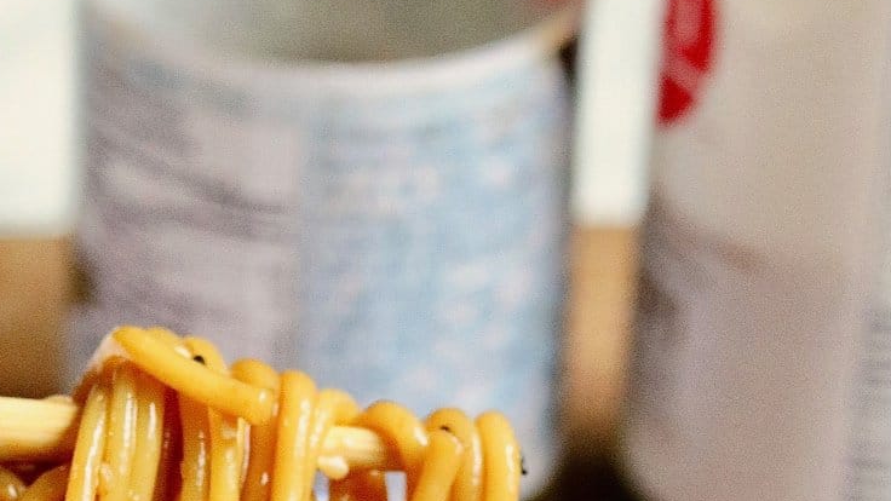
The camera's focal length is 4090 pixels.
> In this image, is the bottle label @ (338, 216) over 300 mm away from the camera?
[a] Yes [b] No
a
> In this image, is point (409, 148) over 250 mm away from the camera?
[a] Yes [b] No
a
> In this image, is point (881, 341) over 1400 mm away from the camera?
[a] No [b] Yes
a
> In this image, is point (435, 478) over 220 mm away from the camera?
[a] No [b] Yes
b
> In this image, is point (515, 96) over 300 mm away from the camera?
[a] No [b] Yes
b
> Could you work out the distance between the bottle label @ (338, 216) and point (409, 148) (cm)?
1.5 cm
